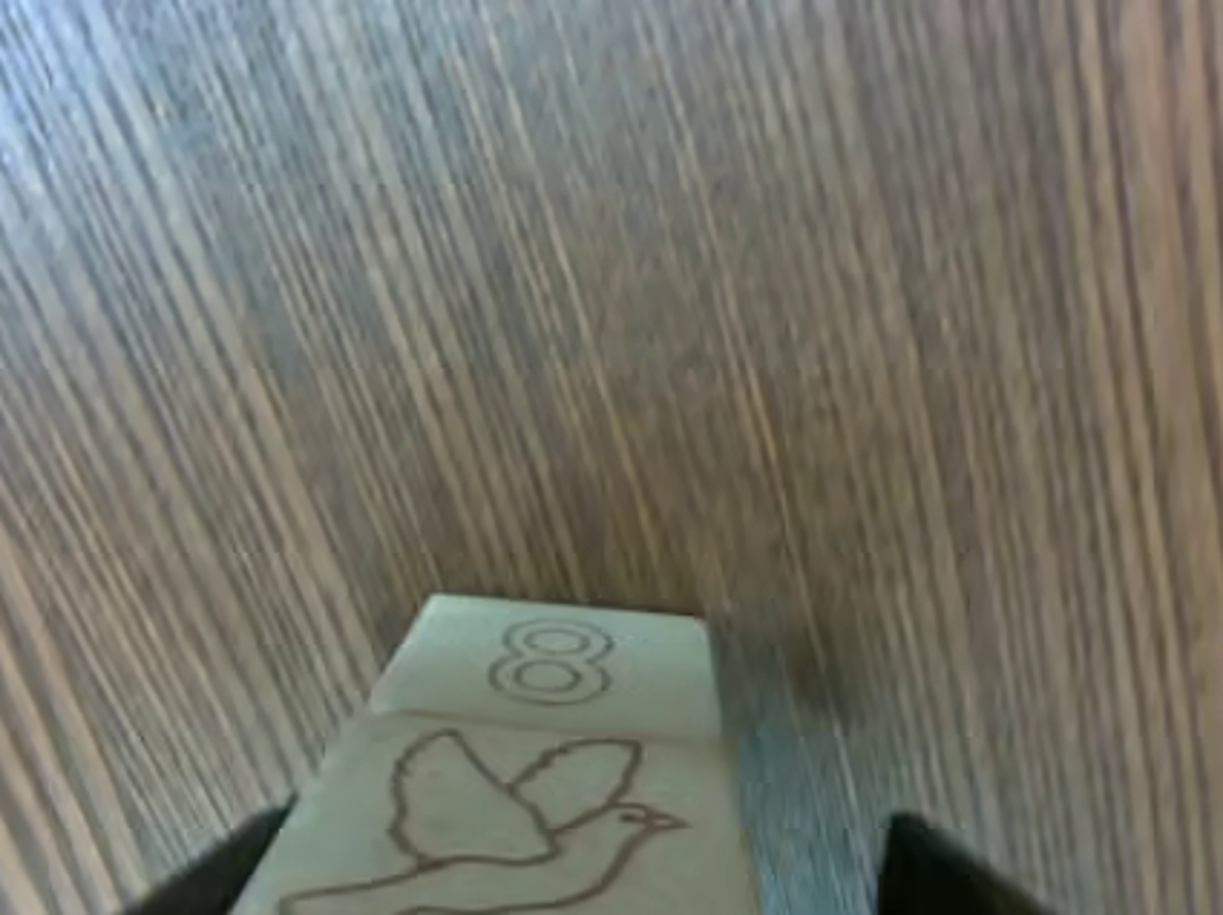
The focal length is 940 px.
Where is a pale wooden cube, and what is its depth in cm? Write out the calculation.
Pixel: (507, 879)
Edges: (272, 848), (756, 895)
Span in the image = sqrt((756 - 272)**2 + (895 - 848)**2) = 486 px
Real span ~ 3.4 cm
Depth = focal length * real span / span in the image = 940 * 3.4 / 486 = 6.6 cm
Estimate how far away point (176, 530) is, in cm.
10.4
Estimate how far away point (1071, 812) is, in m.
0.113
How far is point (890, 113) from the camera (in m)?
0.091
